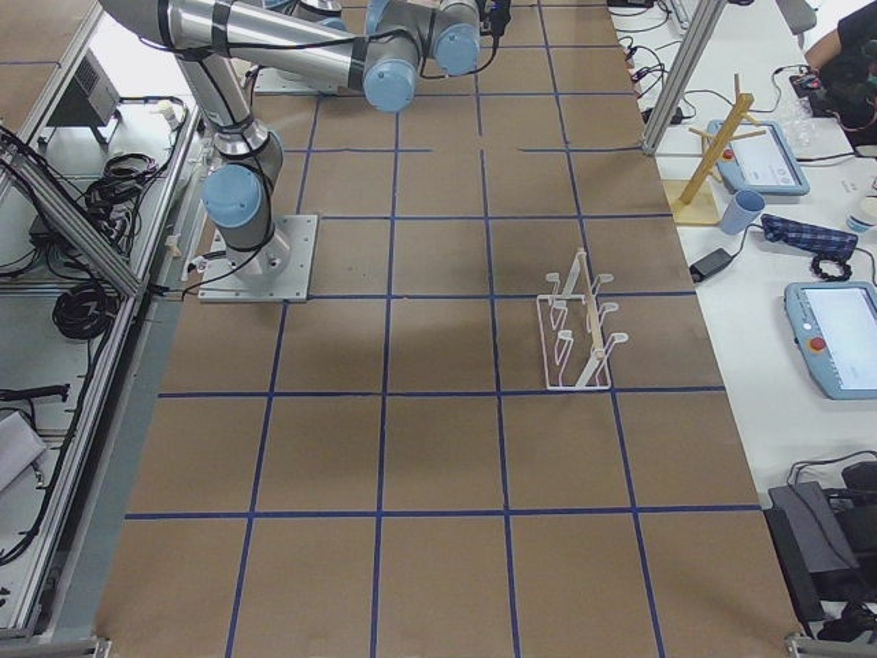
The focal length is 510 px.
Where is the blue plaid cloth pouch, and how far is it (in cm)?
(802, 235), 130.7 cm
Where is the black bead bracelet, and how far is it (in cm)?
(816, 267), 130.8 cm
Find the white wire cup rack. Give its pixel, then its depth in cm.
(577, 346), 111.4 cm
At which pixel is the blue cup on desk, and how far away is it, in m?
(746, 204), 1.309 m
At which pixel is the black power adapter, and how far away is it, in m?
(711, 262), 1.292 m
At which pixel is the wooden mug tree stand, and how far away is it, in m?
(696, 203), 1.396 m
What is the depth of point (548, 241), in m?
1.260
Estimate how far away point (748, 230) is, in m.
1.360
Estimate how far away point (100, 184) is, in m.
2.207
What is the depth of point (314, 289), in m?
1.191
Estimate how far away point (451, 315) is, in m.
1.156
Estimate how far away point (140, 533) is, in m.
0.930
